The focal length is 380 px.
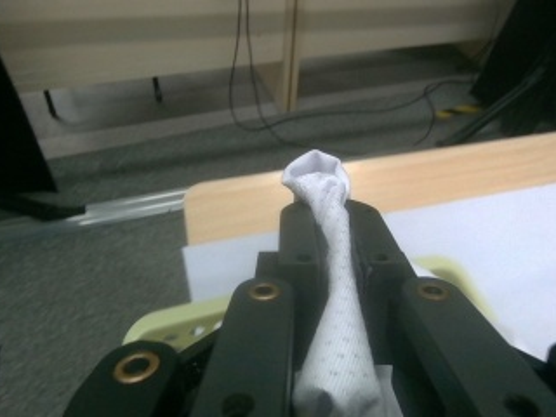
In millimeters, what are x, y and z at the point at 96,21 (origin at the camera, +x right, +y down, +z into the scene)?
(-536, -552, 1118)

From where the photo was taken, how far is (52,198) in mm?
1207

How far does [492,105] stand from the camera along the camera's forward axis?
1.450 m

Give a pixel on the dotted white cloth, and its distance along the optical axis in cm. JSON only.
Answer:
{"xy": [317, 174], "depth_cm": 12.8}

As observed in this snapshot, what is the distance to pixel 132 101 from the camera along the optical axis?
159.6 cm

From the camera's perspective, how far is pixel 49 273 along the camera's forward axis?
1.060 metres

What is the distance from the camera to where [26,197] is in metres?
1.122

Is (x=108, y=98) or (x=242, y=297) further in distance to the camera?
(x=108, y=98)

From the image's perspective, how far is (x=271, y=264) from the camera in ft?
0.297

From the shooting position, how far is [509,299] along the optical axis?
12.60 inches

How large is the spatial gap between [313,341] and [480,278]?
1.026 ft

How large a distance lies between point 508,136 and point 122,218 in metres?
1.530

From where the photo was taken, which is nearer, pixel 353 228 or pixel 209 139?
pixel 353 228

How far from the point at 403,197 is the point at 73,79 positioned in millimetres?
1198

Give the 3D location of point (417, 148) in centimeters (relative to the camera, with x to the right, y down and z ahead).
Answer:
(56.6, -24.2, 150.1)

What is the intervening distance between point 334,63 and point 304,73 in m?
0.195

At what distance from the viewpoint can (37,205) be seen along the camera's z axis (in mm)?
1115
